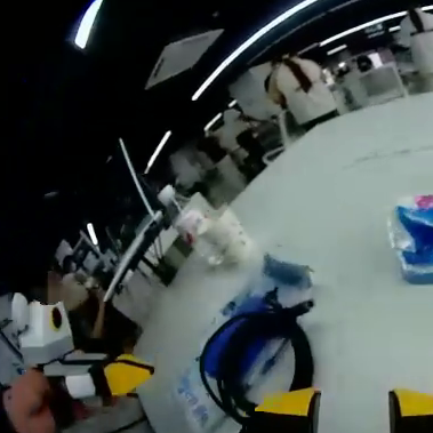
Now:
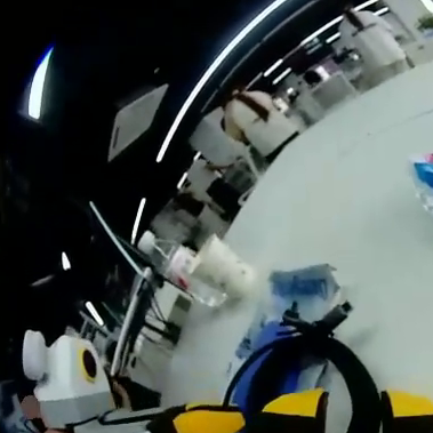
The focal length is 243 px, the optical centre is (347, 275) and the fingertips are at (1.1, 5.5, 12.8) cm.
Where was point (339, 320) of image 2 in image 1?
[303, 311]
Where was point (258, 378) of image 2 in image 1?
[235, 337]
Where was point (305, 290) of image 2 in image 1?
[287, 280]
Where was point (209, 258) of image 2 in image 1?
[218, 226]
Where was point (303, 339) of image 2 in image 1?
[274, 317]
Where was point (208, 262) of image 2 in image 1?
[216, 229]
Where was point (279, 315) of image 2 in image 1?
[263, 292]
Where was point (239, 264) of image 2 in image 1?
[241, 235]
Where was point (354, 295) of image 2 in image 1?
[320, 295]
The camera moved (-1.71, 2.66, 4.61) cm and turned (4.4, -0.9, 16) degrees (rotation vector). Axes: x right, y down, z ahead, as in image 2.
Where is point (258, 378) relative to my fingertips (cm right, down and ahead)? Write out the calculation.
Match in image 1: (235, 337)
Lens distortion: too large to triangulate
Depth by eye: about 15.9 cm
Right of the camera: about -6.5 cm
Down from the camera: about 7.7 cm
Offset = (right, down, depth) - fingertips = (-6.5, 7.7, 15.9) - (1.1, 5.5, 12.8) = (-7.6, 2.2, 3.1) cm
Between the fingers? no
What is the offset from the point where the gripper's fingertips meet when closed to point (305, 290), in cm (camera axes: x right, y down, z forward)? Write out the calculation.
Match in image 1: (287, 280)
Lens distortion: small
With the camera's turn undone = (287, 280) rotated by (-4.4, 0.9, -16) degrees = (297, 314)
Disparity in y = 314 - 290 = 24 px
Pixels from centre = 314 - 275 = 39 px
Depth = (focal length * move down - pixels from centre * move ahead) / disparity = (243 * 2.66 - 39 * 4.61) / 24 = (646.38 - 179.79) / 24 = 466.59 / 24 = 19.4 cm
Right of the camera = (x - centre x) * depth / focal length = (305 - 347) * 19.4 / 243 = -3.4 cm
Down from the camera = (y - centre y) * depth / focal length = (290 - 275) * 19.4 / 243 = 1.2 cm
Offset = (right, down, depth) - fingertips = (-3.4, 1.2, 19.4) - (1.1, 5.5, 12.8) = (-4.5, -4.3, 6.6) cm
Between the fingers? no
